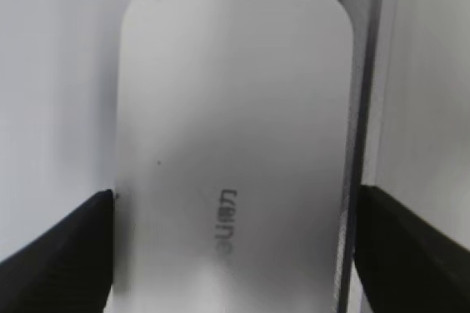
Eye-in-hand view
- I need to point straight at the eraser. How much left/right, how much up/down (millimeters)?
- 0 mm left, then 23 mm up
